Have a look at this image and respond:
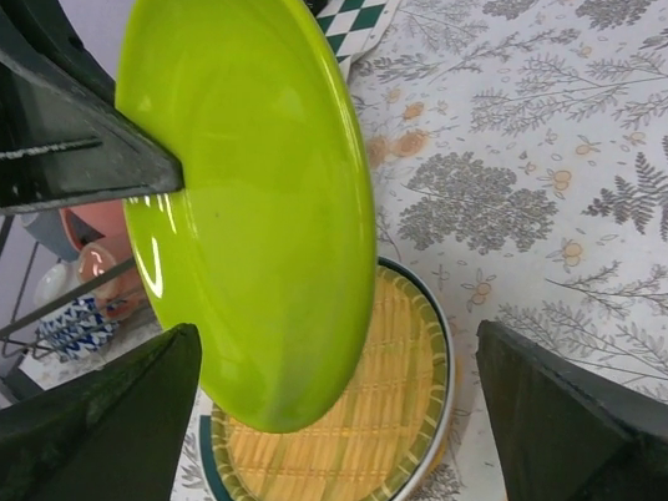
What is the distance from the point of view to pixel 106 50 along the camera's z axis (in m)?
0.770

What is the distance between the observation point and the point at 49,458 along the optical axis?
0.072m

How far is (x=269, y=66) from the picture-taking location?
0.156m

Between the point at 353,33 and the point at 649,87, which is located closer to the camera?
the point at 649,87

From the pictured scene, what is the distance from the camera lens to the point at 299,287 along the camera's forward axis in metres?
0.164

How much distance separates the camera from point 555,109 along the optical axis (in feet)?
1.317

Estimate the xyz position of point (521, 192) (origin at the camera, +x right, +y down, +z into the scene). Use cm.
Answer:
(13.3, -4.1, 38.0)

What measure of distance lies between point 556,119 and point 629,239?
11.9cm

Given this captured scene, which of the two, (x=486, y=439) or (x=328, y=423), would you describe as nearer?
(x=486, y=439)

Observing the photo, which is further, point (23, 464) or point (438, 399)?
point (438, 399)

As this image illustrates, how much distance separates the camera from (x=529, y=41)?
452mm

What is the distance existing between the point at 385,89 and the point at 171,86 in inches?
14.22

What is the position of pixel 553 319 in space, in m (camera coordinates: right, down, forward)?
(0.133, 0.042, 0.321)

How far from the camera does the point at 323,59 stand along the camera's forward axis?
115 mm

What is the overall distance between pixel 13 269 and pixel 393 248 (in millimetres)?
422

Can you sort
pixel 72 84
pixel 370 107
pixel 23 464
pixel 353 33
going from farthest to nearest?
pixel 353 33
pixel 370 107
pixel 72 84
pixel 23 464

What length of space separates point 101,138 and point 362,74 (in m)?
0.394

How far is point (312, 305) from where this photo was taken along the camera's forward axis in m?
0.156

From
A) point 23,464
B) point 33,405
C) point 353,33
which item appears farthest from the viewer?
point 353,33

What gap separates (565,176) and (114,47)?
26.29 inches

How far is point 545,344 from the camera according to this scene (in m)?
0.317

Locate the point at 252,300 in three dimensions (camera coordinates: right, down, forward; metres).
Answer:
(-0.029, 0.018, 0.191)

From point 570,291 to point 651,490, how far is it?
0.283 m
